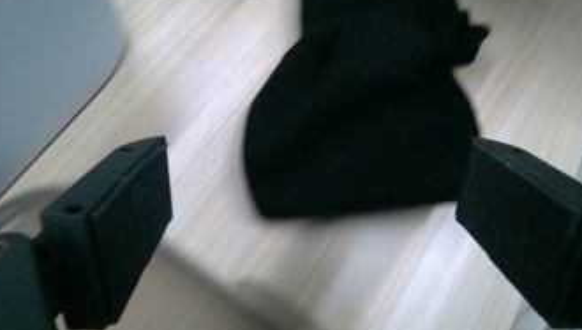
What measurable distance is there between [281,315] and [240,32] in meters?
0.135

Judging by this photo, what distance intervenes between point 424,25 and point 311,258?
0.427 ft

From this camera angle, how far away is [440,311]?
155 millimetres

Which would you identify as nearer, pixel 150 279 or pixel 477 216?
pixel 477 216

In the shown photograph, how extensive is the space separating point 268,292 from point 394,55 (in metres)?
0.116

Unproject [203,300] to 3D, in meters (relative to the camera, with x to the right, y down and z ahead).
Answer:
(-0.034, 0.053, 0.151)

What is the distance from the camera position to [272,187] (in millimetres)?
165

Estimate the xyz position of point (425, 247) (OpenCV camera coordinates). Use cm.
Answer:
(5.7, 3.5, 16.3)

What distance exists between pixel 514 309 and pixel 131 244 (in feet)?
0.499

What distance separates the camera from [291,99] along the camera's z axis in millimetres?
178

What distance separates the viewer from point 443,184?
0.549 feet

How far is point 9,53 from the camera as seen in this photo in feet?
0.393

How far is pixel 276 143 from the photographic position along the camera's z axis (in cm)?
16.8

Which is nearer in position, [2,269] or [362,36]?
[2,269]

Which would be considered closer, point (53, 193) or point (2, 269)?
point (2, 269)

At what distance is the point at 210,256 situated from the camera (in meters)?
0.157

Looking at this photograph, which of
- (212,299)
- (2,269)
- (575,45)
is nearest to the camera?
(2,269)

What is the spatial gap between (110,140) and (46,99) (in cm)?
3.1

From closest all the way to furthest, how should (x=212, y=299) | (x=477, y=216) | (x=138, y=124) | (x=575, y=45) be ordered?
(x=477, y=216) → (x=212, y=299) → (x=138, y=124) → (x=575, y=45)

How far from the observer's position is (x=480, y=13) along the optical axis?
0.207m

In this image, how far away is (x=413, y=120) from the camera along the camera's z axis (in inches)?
6.89

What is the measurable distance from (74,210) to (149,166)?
2.2 centimetres

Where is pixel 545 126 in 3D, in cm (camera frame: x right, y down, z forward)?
(12.5, -1.9, 18.6)
